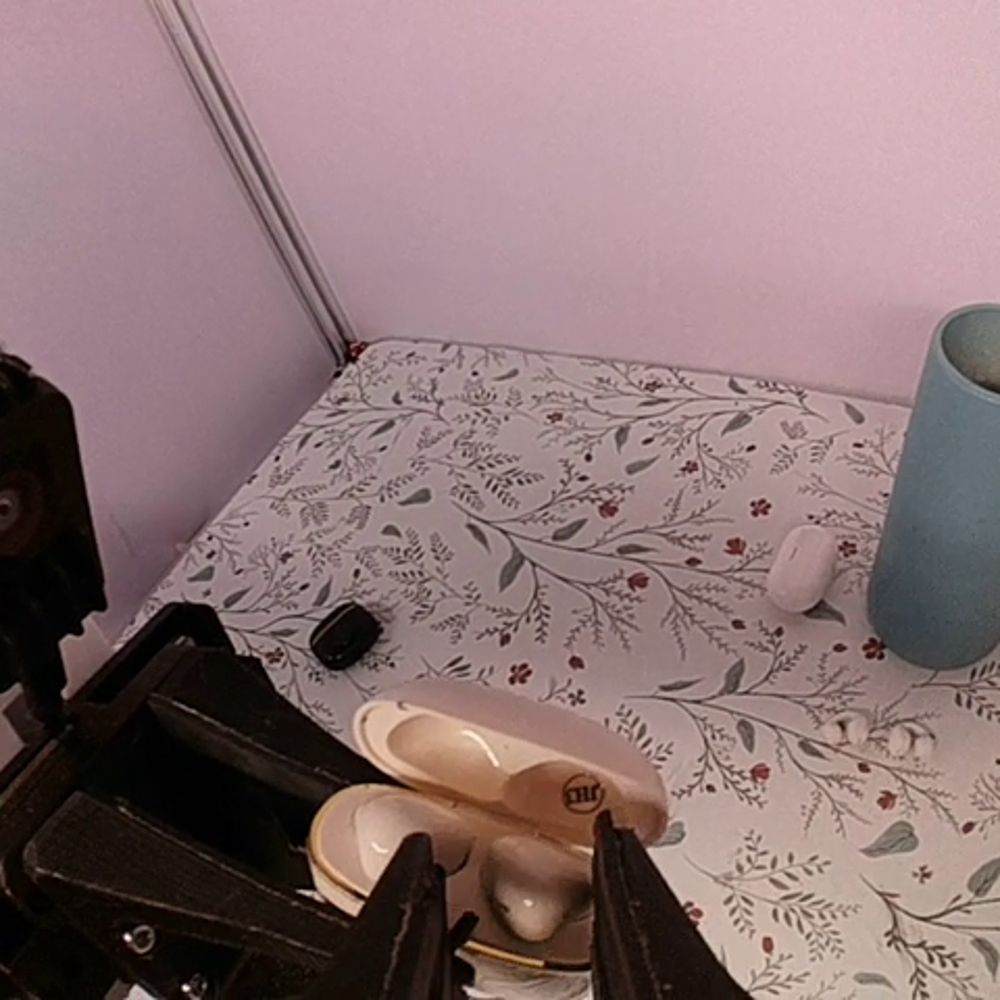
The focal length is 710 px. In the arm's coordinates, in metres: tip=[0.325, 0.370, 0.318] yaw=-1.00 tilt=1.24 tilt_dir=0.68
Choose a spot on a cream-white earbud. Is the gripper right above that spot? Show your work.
Cream-white earbud: at (534, 880)
Spot straight below the gripper: (690, 990)
Error right in the picture ≈ 0.001 m
Error up in the picture ≈ -0.002 m
Picture right, in the arm's axes = (cos(yaw), sin(yaw)) = (cos(-1.00), sin(-1.00)) = (0.540, -0.841)
Picture up, in the arm's axes = (-sin(yaw), cos(yaw)) = (0.841, 0.540)
Move = error right * picture right + error up * picture up = 0.001 * (0.540, -0.841) + (-0.002) * (0.841, 0.540) = (-0.001, -0.002) m
Goal = tip + move = (0.325, 0.370) + (-0.001, -0.002) = (0.324, 0.368) m
Distance to move = sqrt((-0.001)^2 + (-0.002)^2) = 0.002 m
Lined up (within 0.02 m)? 0.002 < 0.02, so yes
